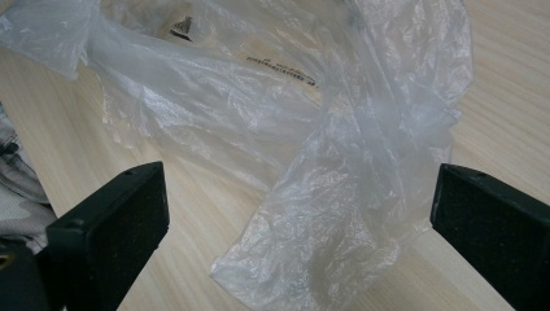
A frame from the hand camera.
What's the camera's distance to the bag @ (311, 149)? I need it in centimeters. It's 20.9 cm away.
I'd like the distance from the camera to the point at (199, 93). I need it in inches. That's 8.8 in.
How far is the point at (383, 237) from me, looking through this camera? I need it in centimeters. The point at (383, 237) sits about 18.7 cm away.
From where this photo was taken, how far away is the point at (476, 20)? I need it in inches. Around 9.4 in.
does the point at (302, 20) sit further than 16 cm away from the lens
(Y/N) Y
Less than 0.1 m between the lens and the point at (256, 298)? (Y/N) N
